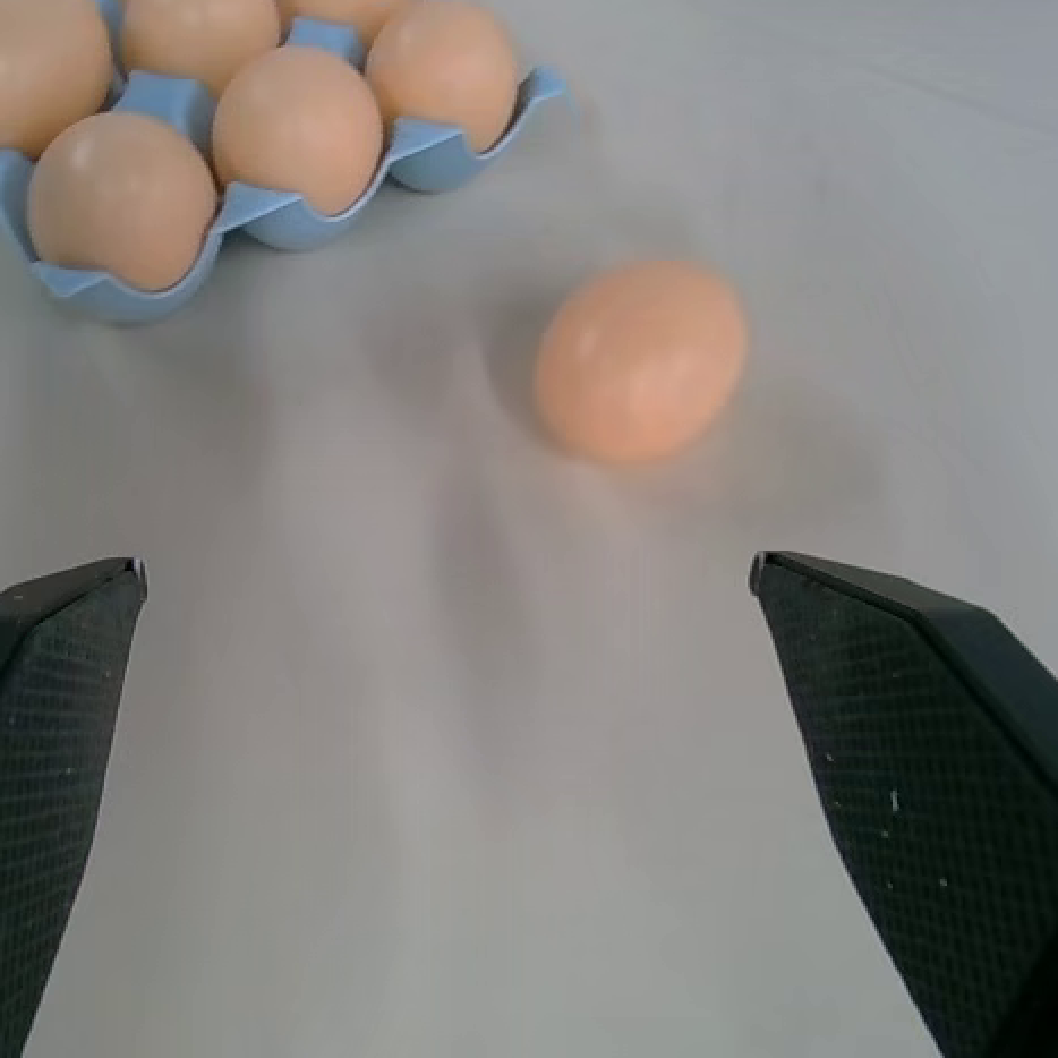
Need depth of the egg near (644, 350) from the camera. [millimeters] 190
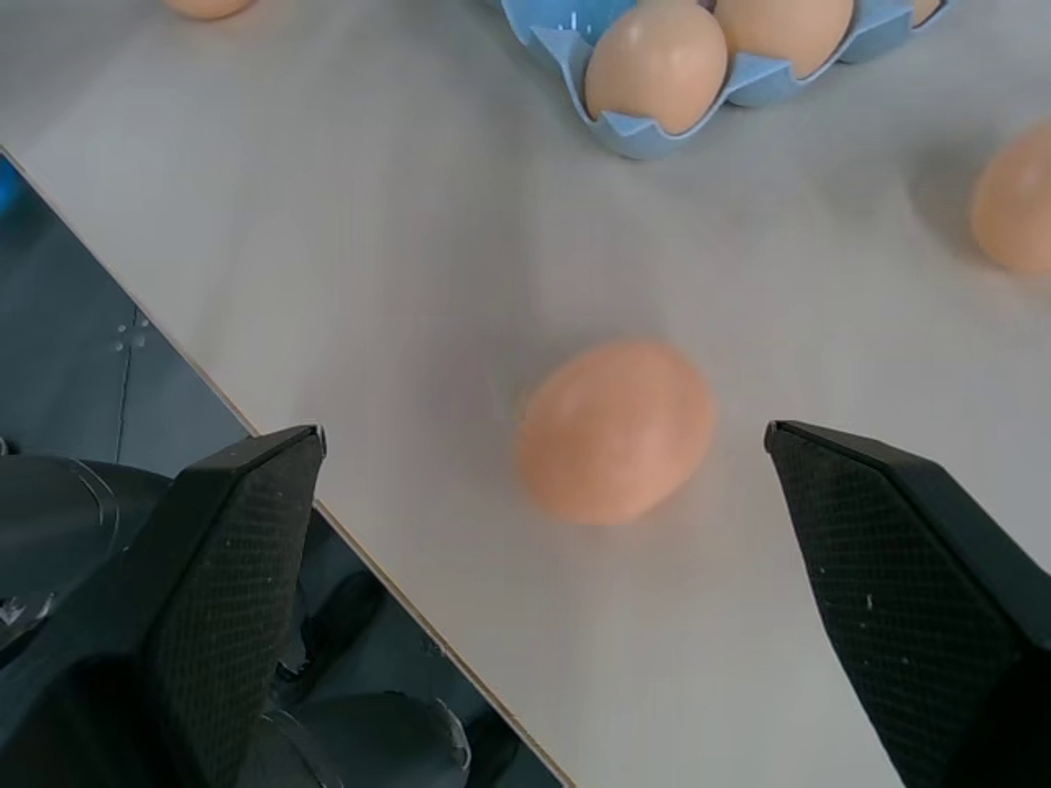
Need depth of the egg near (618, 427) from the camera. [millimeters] 157
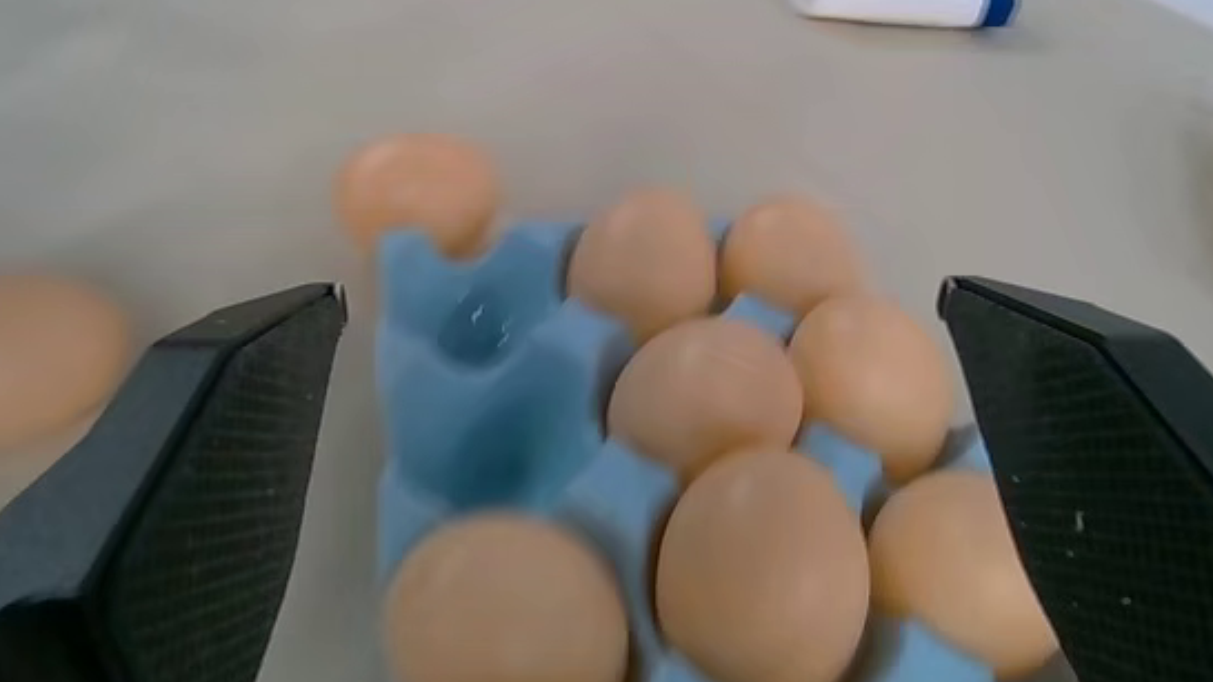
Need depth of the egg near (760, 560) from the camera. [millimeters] 163
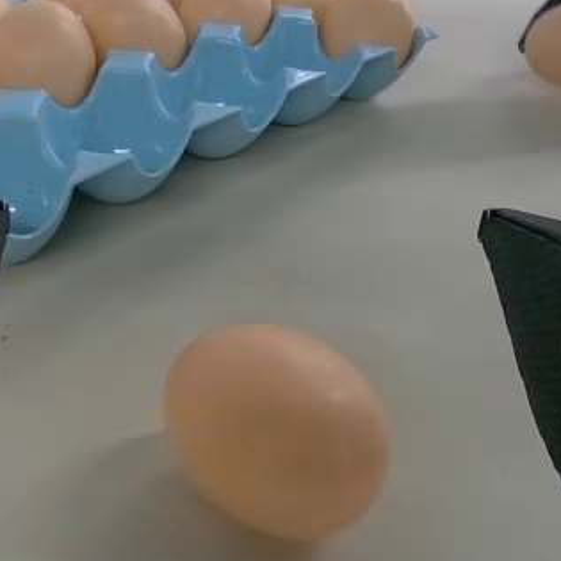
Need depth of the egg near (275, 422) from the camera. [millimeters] 132
